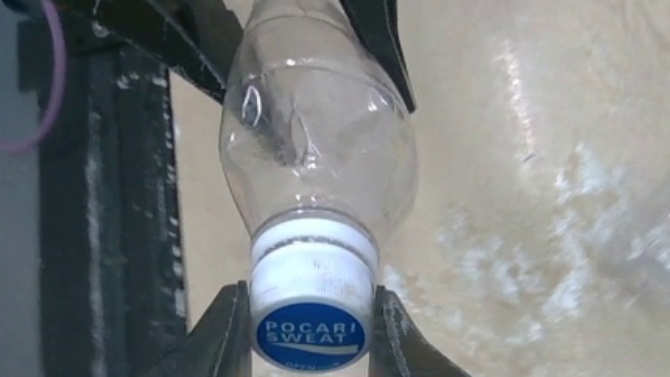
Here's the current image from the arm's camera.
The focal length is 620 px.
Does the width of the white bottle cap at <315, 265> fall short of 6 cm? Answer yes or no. yes
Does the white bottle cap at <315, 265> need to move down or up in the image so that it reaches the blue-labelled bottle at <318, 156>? up
